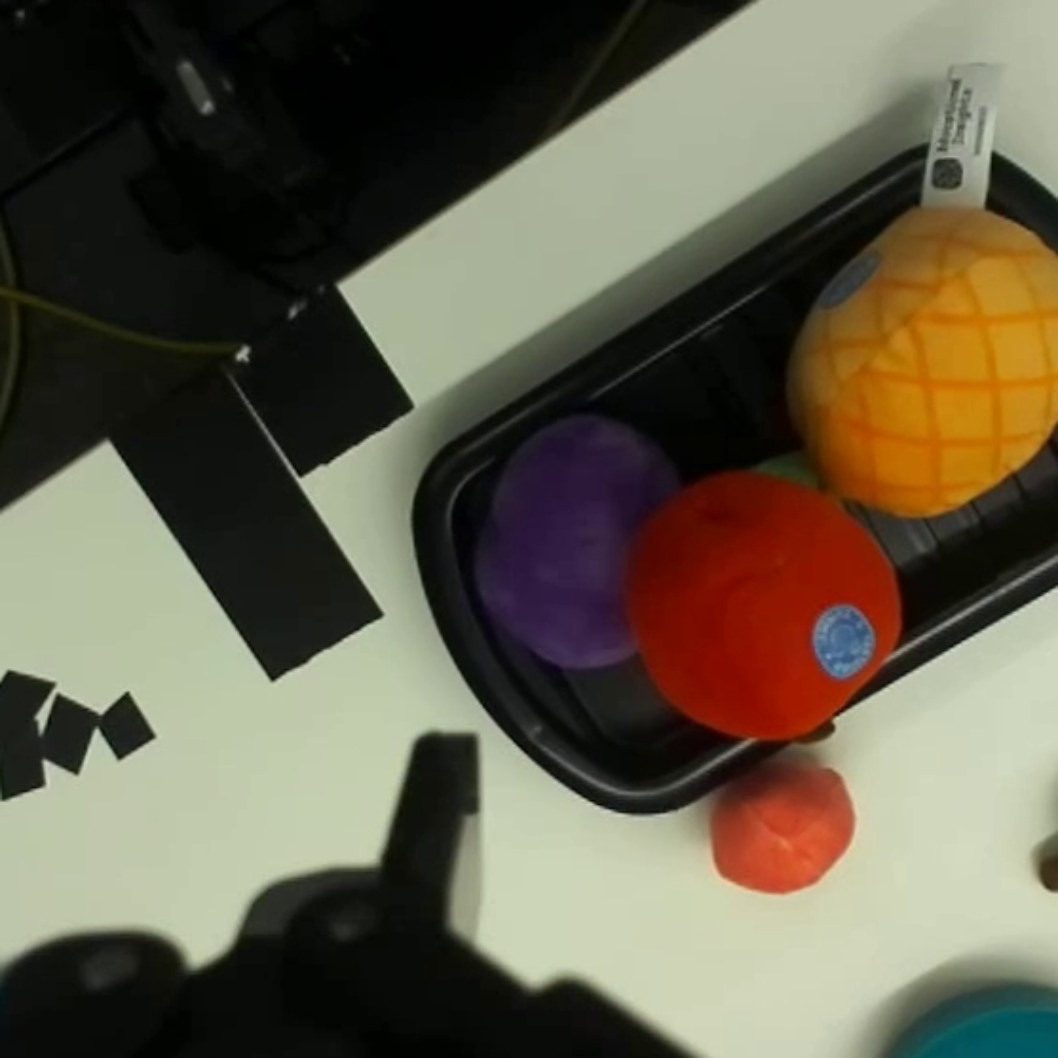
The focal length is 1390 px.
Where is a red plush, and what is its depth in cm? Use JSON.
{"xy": [762, 587], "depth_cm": 39.3}
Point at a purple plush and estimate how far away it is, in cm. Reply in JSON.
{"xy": [584, 483], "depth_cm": 44.4}
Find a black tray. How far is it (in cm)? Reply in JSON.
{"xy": [686, 375], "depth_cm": 47.8}
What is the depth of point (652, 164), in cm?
47.9
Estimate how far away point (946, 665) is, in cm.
51.6
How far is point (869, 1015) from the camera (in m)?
0.548
